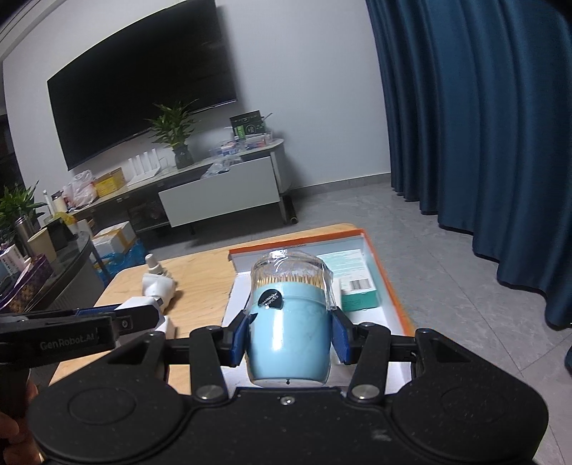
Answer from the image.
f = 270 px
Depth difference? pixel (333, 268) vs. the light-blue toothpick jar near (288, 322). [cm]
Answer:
Approximately 26 centimetres
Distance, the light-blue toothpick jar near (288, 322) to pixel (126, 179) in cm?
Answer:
Approximately 192 centimetres
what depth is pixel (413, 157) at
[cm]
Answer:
Approximately 130 centimetres
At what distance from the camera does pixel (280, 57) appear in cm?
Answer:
Approximately 131 centimetres
